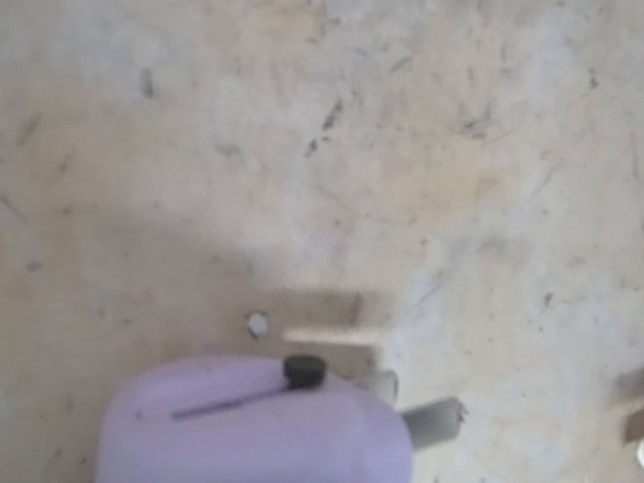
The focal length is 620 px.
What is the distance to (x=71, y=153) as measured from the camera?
0.079m

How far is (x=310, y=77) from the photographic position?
0.093 metres

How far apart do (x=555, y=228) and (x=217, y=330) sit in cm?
6.5

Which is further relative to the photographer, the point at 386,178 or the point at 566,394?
the point at 566,394

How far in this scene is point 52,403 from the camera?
85 millimetres

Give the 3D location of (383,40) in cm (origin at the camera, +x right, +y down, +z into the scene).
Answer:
(0.9, -3.0, 9.8)

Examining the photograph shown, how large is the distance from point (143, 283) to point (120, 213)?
1.0 centimetres

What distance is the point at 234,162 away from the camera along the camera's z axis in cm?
9.1

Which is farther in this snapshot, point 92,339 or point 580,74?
point 580,74

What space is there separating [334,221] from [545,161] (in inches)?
1.66

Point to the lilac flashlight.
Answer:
(224, 455)

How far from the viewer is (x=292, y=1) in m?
0.089

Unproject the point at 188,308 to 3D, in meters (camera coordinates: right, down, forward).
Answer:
(-0.020, 0.009, 0.092)

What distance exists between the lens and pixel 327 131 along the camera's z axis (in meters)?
0.097

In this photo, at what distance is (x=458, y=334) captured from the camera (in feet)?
0.383

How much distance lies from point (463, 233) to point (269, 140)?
0.039 meters

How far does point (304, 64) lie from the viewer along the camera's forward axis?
3.65 inches
